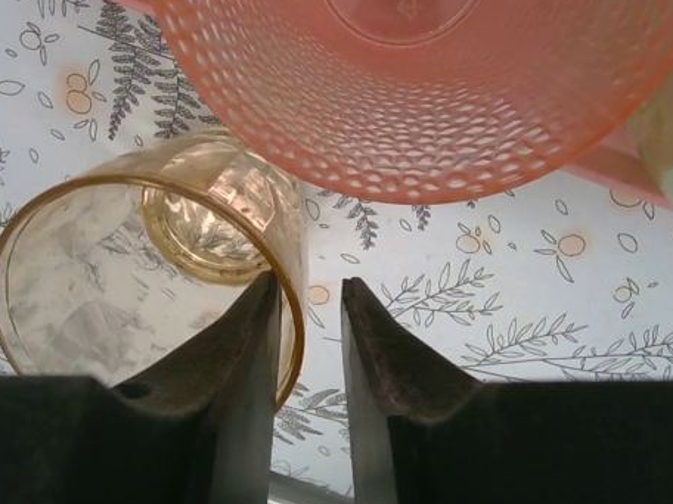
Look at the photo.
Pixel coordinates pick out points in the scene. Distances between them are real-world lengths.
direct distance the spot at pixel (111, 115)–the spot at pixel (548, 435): 18.8 cm.
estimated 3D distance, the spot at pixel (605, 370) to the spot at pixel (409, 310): 7.5 cm.
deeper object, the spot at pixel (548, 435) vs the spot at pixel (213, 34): The spot at pixel (213, 34).
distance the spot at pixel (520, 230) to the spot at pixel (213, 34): 13.6 cm.
